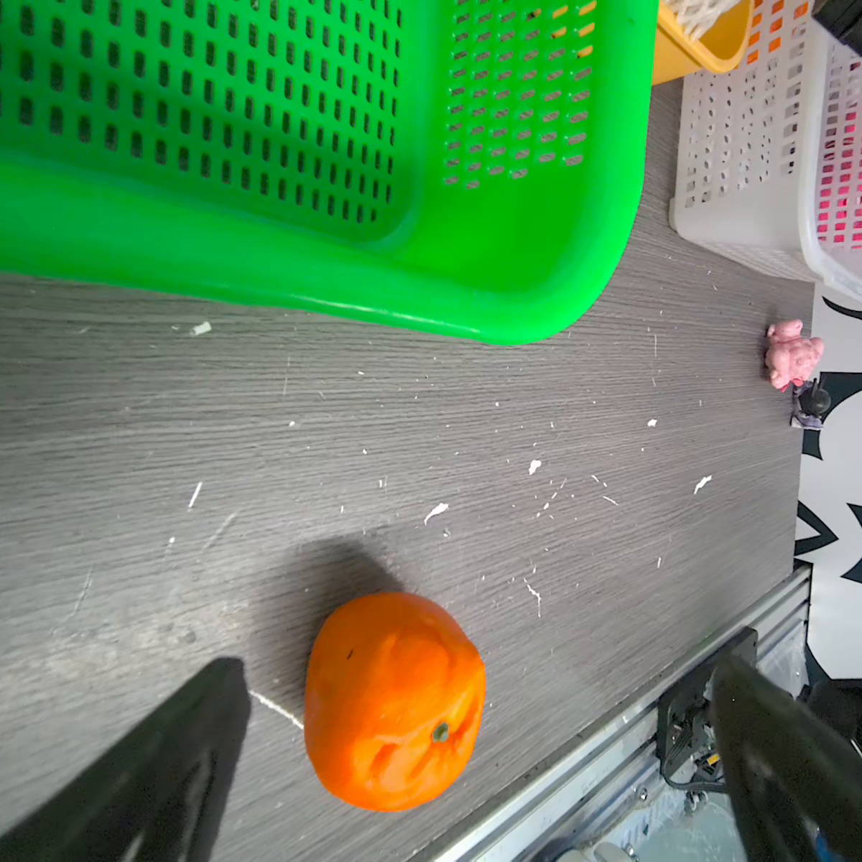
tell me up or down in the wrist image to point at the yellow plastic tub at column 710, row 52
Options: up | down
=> up
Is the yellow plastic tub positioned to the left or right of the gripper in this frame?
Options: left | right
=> right
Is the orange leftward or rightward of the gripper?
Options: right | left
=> left
